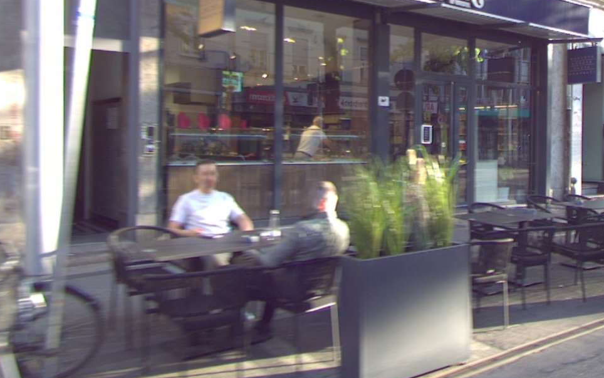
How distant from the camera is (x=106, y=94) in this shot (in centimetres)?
972

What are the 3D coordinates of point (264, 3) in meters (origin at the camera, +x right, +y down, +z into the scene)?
(-0.58, -2.83, 9.85)

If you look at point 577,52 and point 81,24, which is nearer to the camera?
point 81,24

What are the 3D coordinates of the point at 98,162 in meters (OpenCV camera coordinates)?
(-3.08, -0.42, 10.04)

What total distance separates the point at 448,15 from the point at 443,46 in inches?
114

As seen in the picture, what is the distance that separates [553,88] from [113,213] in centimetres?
909

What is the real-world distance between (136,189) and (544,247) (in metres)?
5.46

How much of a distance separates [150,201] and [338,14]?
4.59 meters

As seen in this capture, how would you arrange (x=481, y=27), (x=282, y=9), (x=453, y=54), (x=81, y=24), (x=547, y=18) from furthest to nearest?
1. (x=453, y=54)
2. (x=481, y=27)
3. (x=547, y=18)
4. (x=282, y=9)
5. (x=81, y=24)

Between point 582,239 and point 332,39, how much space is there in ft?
26.7

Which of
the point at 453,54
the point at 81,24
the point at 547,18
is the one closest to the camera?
the point at 81,24

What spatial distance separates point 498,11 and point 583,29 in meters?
2.64

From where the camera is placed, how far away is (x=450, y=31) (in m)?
11.4

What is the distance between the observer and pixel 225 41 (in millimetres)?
11969

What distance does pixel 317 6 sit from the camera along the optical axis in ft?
32.0

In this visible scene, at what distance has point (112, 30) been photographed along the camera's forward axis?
8060 mm

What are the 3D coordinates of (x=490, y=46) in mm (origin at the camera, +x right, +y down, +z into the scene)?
(4325, -3135, 13661)

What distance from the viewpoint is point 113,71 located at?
944 centimetres

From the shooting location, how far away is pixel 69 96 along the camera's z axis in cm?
1159

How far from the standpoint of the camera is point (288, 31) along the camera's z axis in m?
10.9

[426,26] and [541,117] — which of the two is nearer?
[426,26]

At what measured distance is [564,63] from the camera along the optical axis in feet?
42.7

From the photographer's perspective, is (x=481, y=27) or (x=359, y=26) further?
(x=481, y=27)
